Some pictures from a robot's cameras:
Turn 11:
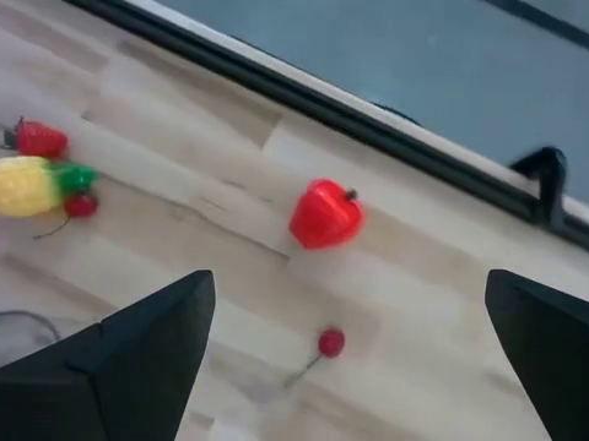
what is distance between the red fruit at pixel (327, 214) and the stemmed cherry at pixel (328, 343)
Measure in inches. Best guess: 4.2 inches.
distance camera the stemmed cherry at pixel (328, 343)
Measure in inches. Roughly 12.8 inches.
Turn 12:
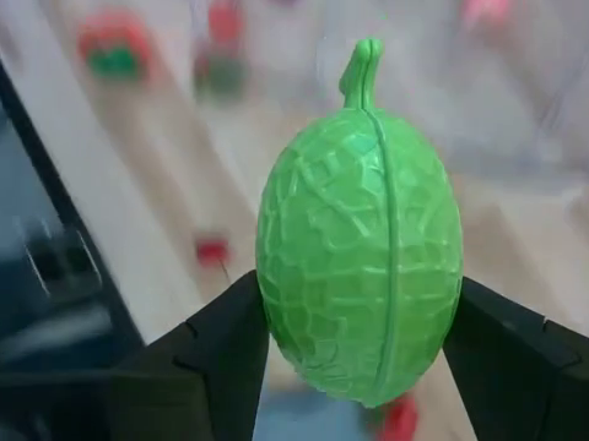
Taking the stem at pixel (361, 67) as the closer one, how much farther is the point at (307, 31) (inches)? Roughly 6.5 inches.
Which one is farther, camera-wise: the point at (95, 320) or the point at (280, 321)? The point at (95, 320) is farther.
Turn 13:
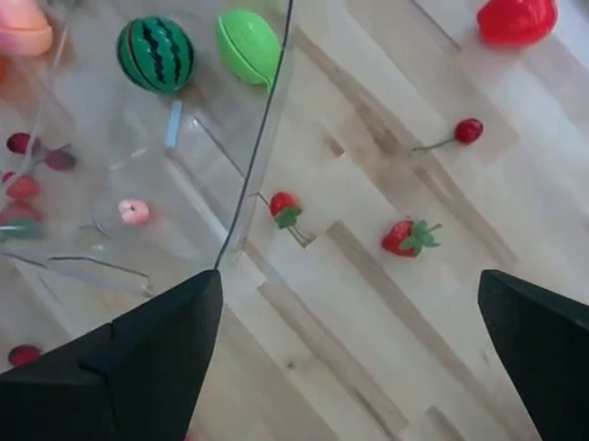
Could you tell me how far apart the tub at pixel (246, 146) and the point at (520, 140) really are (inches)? Roughly 10.0 inches in a straight line.
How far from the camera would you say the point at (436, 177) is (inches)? Looks like 14.1 inches.
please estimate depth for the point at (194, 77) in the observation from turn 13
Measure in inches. 15.1 inches or so.
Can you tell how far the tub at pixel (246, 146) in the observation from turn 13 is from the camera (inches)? I'd estimate 14.9 inches.
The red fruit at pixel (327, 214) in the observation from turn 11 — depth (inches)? The depth is 12.4 inches.
